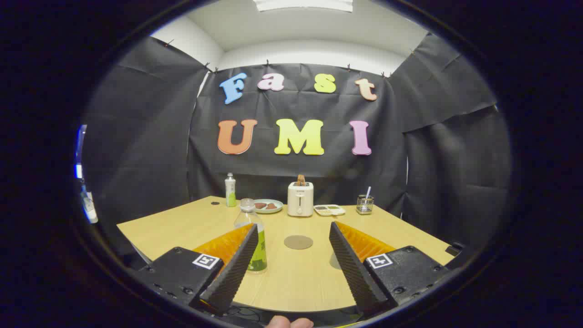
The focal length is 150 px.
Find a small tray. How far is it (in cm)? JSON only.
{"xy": [329, 210], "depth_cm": 72.1}
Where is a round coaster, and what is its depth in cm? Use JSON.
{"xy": [298, 242], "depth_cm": 41.1}
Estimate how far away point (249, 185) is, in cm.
96.2
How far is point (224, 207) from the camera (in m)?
0.711
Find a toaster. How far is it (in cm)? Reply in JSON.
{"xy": [300, 198], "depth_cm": 67.0}
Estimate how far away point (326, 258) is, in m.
0.315
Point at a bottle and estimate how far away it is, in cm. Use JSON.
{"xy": [260, 254], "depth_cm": 22.8}
